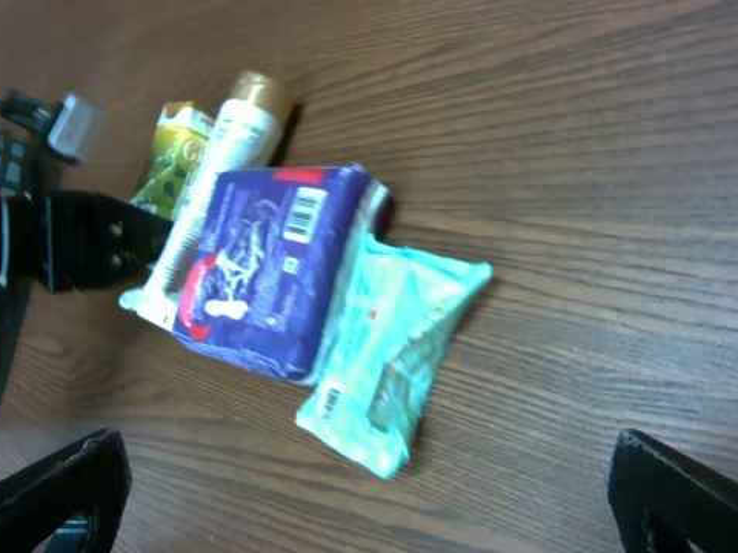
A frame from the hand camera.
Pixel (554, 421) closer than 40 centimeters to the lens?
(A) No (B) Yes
(B)

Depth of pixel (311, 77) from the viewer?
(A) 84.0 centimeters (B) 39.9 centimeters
(B)

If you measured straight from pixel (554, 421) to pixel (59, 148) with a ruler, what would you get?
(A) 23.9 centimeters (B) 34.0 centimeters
(B)

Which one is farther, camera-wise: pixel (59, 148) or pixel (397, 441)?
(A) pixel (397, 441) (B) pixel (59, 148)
(B)

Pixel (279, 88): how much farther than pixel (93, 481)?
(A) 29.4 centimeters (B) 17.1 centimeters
(A)

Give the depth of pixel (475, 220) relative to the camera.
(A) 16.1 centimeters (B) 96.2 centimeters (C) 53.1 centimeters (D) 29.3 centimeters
(D)

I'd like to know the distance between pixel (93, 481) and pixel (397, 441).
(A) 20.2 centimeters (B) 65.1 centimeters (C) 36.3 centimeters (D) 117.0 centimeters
(A)

